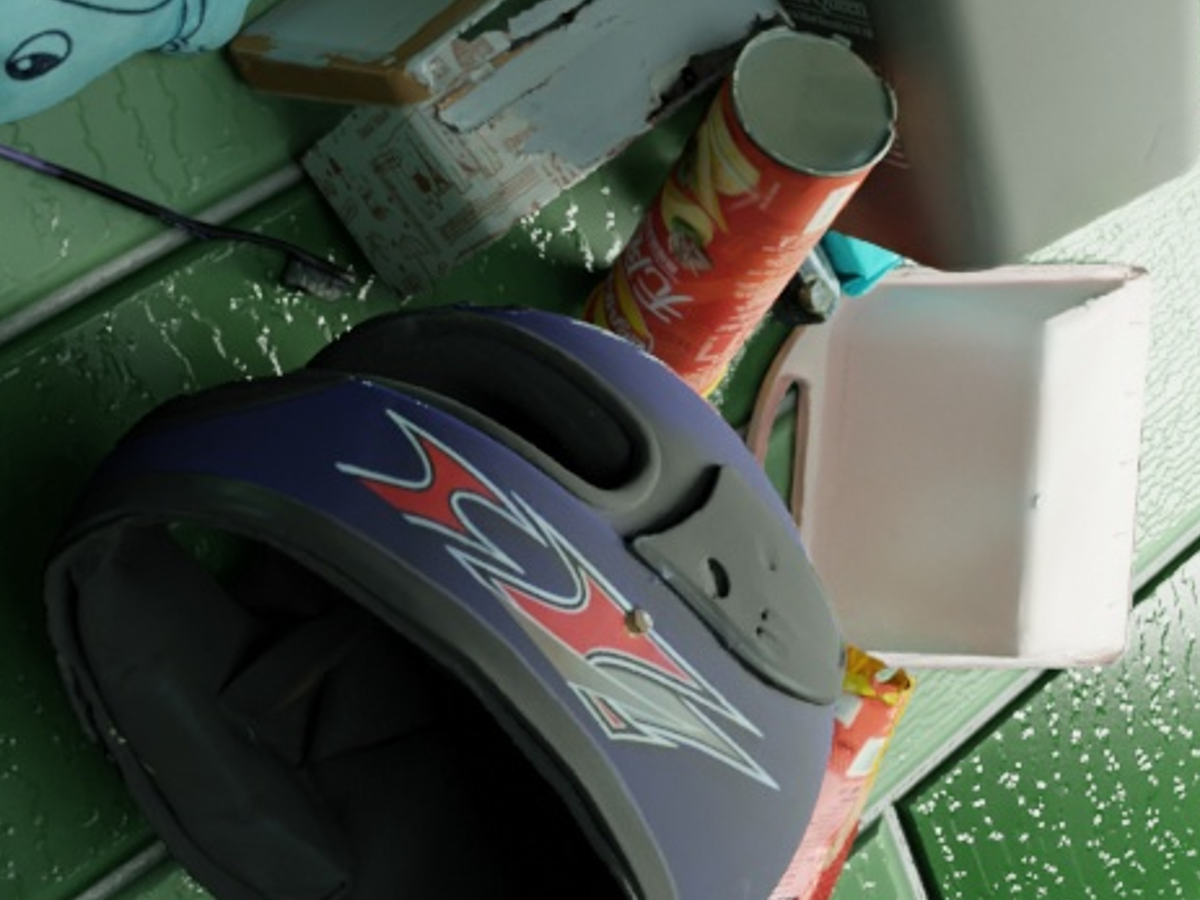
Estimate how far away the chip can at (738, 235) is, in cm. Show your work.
Opposite edges: (850, 46), (649, 354)
Actual size across the line of sight ~ 15.5 cm
Size in pixels = sqrt((850 - 649)**2 + (354 - 46)**2) = 368 px
Focal length ~ 2380 px
Distance from the camera = focal length * actual size / size in pixels = 2380 * 15.5 / 368 = 100.2 cm
